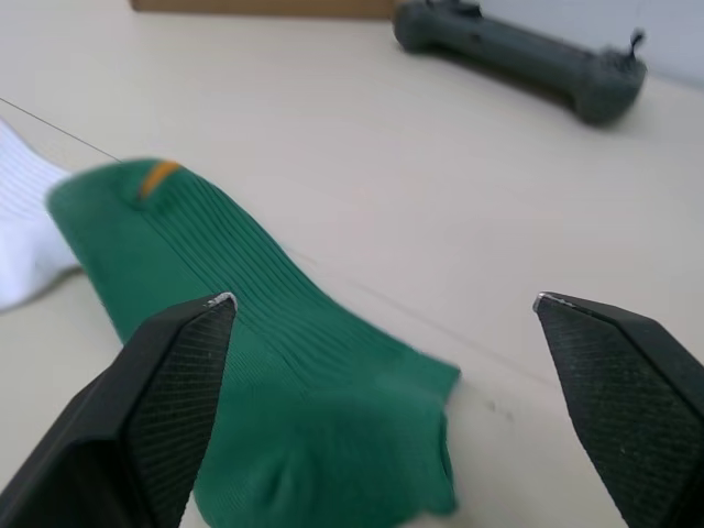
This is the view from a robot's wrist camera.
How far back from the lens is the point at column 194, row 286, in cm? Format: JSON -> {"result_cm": 18.2}
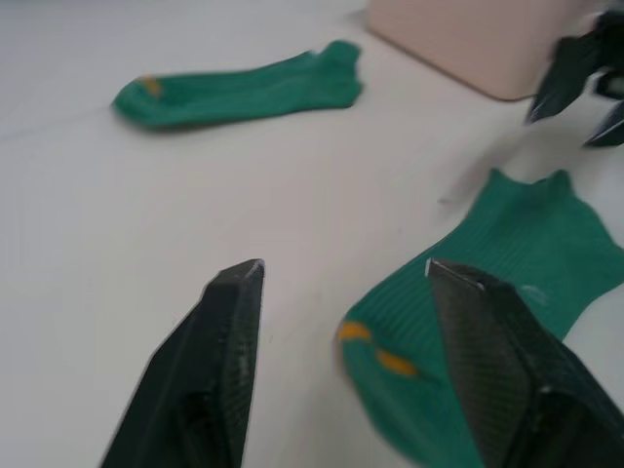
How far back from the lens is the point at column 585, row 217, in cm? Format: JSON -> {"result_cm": 24.2}
